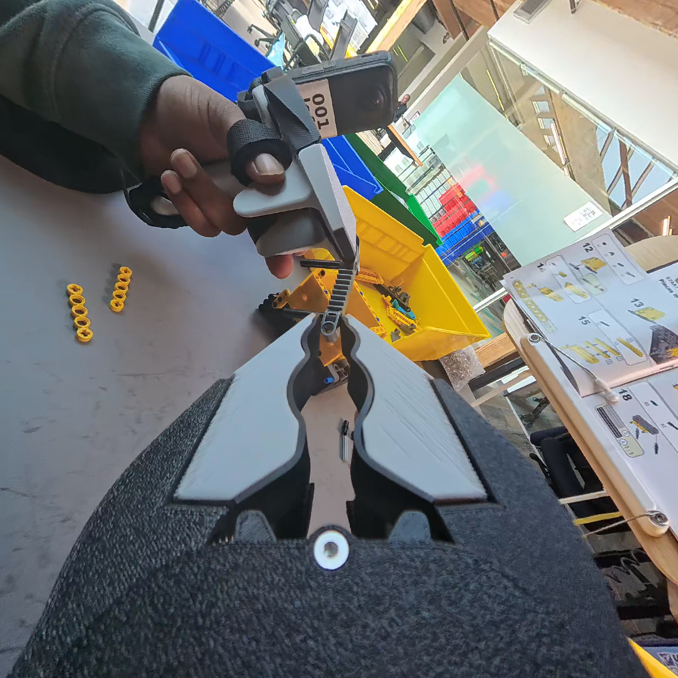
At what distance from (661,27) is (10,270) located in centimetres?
561.7

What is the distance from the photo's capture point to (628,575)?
5.153ft

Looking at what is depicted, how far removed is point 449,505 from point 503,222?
5113mm

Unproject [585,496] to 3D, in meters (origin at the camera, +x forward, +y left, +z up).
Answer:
(0.346, -0.274, -0.175)

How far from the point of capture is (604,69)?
11.882 ft

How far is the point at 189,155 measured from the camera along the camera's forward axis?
0.191 m

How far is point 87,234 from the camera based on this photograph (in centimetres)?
22.2

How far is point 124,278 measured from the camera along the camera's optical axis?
220 millimetres

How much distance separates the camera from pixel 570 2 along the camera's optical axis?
12.903 feet

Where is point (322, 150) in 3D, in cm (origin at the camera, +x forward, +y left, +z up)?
(16.9, 0.9, 10.0)

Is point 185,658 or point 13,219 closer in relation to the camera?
point 185,658

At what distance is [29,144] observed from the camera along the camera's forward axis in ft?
0.700

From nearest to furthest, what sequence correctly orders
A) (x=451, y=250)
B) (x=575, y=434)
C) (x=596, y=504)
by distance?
(x=575, y=434) < (x=596, y=504) < (x=451, y=250)

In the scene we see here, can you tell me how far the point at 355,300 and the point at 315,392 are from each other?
104mm

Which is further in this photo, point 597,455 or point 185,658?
point 597,455

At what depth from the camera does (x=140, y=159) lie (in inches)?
8.74

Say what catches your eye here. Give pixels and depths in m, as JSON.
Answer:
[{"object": "black pin", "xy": [319, 263], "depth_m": 0.169}]

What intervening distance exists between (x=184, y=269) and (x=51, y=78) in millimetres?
133
